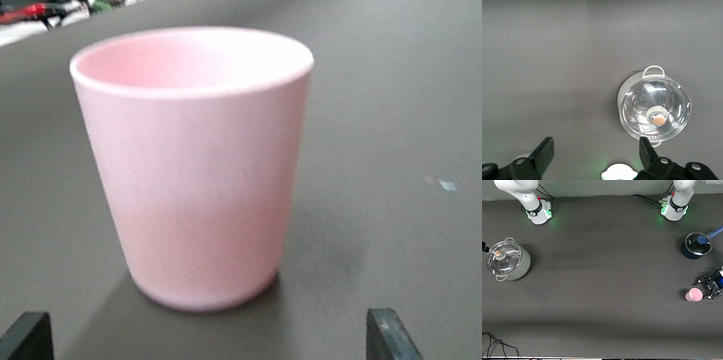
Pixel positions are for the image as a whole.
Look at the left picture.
* **the cup at pixel 196,164 tip-to-tip length:** 0.103 m
* **the cup at pixel 196,164 width (real):** 0.063 m
